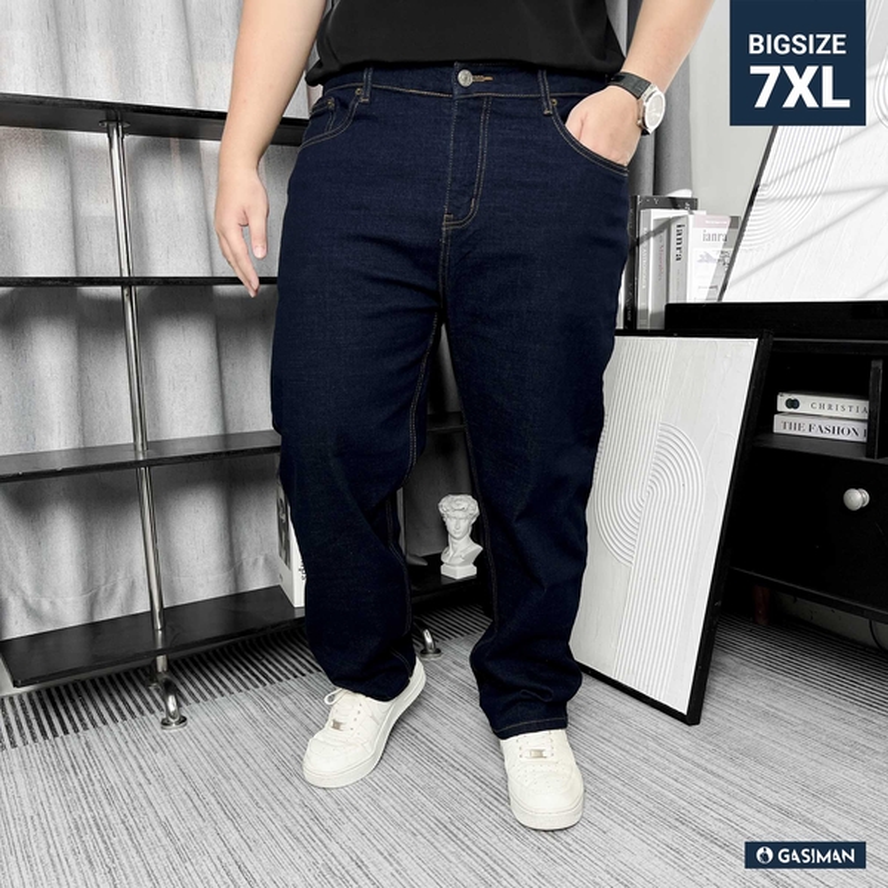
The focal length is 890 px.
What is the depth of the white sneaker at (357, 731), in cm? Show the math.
Edge pixels: (417, 658), (338, 788)
Real span across the view ≈ 24.3 cm
Span in the image = sqrt((417 - 338)^2 + (788 - 658)^2) = 152 px
Depth = focal length * real span / span in the image = 890 * 24.3 / 152 = 142.3 cm
